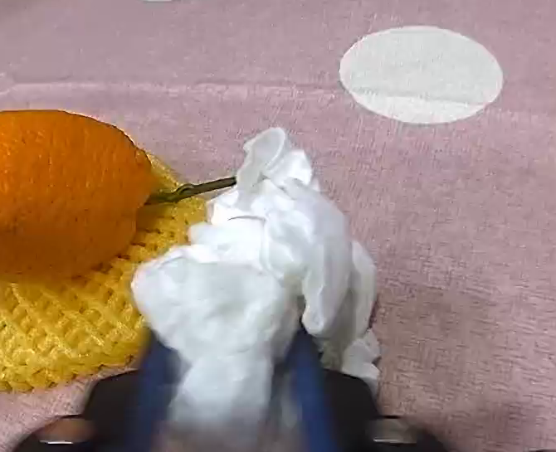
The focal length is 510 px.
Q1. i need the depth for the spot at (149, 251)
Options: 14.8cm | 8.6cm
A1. 14.8cm

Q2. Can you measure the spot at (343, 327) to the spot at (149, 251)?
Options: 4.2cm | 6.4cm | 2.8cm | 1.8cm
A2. 6.4cm

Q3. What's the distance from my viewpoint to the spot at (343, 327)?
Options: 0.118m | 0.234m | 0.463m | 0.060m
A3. 0.118m

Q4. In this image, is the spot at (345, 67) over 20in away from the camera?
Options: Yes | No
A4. No

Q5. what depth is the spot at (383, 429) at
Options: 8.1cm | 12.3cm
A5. 8.1cm

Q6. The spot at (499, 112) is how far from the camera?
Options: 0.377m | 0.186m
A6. 0.186m

